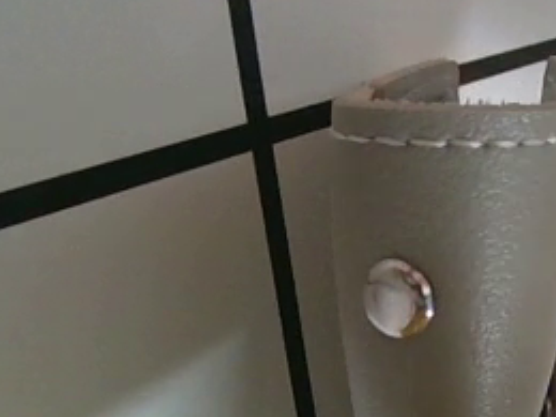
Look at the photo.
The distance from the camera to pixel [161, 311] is 12 centimetres.
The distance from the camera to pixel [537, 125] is 6 centimetres.
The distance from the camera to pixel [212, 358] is 12 centimetres.
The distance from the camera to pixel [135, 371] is 11 centimetres.
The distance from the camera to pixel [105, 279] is 11 centimetres.
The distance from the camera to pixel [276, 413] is 13 centimetres.
